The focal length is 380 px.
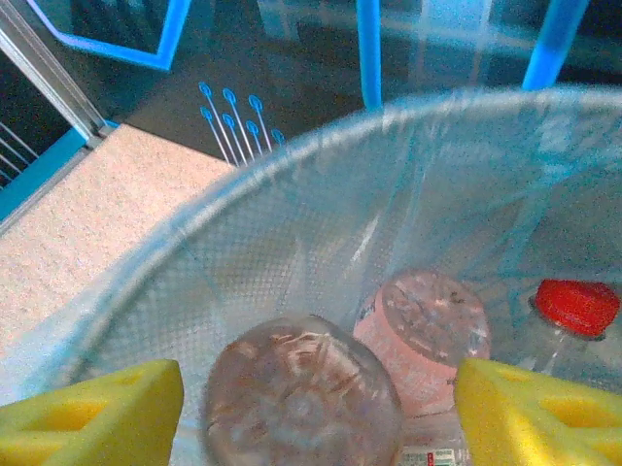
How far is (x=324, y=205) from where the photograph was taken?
0.139 m

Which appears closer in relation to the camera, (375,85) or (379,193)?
(379,193)

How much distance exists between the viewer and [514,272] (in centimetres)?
18.2

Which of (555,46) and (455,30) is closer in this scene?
(555,46)

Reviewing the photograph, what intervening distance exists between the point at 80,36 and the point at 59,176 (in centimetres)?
23.3

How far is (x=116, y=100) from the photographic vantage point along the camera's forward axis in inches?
22.69

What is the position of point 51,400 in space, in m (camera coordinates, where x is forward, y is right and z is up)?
(0.070, -0.048, -0.030)

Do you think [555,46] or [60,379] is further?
[555,46]

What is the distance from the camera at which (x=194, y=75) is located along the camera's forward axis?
0.417 m

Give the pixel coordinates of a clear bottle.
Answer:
[302, 393]

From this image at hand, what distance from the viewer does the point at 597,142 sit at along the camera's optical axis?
0.410 ft

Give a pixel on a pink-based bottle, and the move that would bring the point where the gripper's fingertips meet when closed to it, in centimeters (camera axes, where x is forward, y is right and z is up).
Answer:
[423,325], offset (8.2, 5.0, -0.6)

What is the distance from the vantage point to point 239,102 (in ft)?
1.358

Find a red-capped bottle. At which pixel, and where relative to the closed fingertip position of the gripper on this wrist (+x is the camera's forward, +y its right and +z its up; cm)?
(575, 306), offset (7.3, 11.5, 0.4)

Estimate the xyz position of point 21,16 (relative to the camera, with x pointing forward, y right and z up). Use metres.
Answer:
(0.519, -0.399, 0.304)

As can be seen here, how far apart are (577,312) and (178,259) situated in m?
0.168

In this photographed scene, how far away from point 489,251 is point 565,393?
11.2 centimetres

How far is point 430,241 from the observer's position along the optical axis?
0.169 m

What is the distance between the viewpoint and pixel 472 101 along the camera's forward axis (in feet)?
0.420
